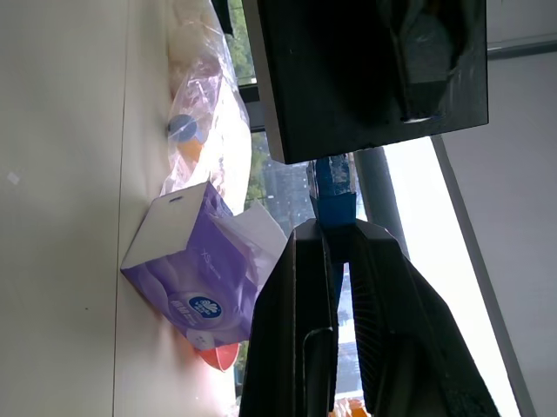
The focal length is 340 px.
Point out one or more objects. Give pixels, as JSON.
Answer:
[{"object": "limp blue Ethernet cable", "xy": [332, 184]}]

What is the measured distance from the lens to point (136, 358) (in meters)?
0.237

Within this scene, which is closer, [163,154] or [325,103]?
[325,103]

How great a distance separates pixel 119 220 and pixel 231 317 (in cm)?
11.4

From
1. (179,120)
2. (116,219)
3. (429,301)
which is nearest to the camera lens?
(429,301)

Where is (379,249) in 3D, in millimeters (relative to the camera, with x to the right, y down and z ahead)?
(23, 9, 73)

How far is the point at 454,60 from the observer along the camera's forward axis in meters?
0.063

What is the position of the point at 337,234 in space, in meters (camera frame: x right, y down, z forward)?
(0.016, 0.007, 0.086)

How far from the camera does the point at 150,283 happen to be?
248mm

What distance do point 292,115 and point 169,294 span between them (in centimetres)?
22.2

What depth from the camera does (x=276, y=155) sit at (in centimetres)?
7.7

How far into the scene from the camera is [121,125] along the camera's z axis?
274mm

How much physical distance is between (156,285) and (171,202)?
71mm

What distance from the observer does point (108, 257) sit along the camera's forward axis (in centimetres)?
22.3

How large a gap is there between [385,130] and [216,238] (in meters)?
0.203

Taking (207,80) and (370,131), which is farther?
(207,80)

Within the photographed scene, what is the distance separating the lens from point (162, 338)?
288 mm

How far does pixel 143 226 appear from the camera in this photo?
0.272 meters
